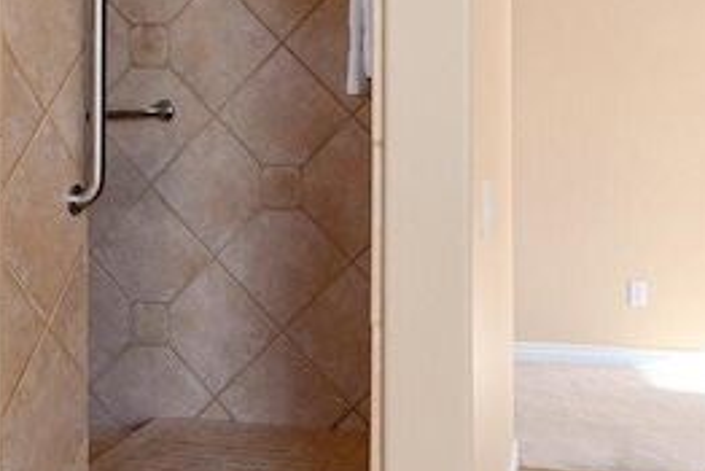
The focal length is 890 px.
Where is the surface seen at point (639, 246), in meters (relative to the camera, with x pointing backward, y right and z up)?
(-4.09, 1.30, -0.04)

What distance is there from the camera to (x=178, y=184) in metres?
2.92

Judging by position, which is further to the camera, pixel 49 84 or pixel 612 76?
pixel 612 76

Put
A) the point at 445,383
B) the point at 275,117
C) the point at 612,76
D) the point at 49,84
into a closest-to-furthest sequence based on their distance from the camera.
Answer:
the point at 445,383 → the point at 49,84 → the point at 275,117 → the point at 612,76

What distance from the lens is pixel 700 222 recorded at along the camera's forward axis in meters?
4.02

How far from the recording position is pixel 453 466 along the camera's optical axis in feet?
5.25

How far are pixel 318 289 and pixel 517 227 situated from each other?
164cm

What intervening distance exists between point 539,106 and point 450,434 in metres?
2.78

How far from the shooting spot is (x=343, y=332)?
287cm

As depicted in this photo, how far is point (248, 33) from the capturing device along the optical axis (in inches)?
110

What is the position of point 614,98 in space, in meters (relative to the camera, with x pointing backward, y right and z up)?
(-4.03, 1.20, 0.63)

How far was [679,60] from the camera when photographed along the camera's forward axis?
3.95 meters

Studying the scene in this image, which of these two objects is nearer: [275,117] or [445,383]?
[445,383]

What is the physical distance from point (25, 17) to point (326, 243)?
1306mm

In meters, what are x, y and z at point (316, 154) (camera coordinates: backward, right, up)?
(-2.82, -0.12, 0.26)

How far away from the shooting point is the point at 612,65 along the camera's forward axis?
401 centimetres

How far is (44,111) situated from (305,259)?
1.17 metres

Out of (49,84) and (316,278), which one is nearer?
(49,84)

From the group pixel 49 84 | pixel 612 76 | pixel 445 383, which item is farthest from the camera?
pixel 612 76

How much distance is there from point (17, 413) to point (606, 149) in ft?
9.76

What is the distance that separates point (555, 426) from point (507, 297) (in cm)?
95

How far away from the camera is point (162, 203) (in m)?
2.94

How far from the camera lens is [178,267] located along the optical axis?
296cm
